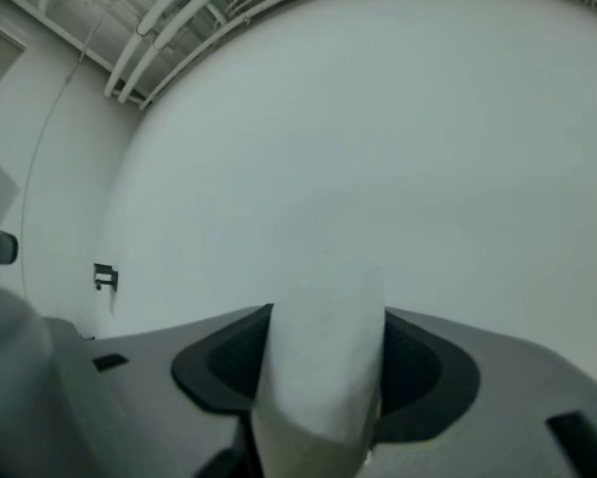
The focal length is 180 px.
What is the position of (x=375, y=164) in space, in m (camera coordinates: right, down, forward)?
(0.106, -0.103, 0.228)

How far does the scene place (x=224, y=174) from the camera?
38.1 cm

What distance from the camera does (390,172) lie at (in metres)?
0.22

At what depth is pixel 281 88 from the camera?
0.36 metres

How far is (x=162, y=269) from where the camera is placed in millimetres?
441

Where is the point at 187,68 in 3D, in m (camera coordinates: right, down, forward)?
(-0.960, -1.345, 1.026)

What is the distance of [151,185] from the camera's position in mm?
622

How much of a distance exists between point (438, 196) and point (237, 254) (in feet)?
1.03

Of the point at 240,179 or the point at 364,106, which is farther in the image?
the point at 240,179

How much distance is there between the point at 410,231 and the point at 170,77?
1.94 metres

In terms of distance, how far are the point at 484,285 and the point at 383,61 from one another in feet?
1.42

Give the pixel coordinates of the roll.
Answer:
(320, 378)

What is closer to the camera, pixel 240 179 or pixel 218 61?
pixel 240 179

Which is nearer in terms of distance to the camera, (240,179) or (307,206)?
(307,206)

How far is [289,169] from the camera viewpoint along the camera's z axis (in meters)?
0.29

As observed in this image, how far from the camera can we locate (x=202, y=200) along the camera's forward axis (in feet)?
1.32

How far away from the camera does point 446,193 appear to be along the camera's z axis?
0.584 ft

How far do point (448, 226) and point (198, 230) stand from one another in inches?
17.55
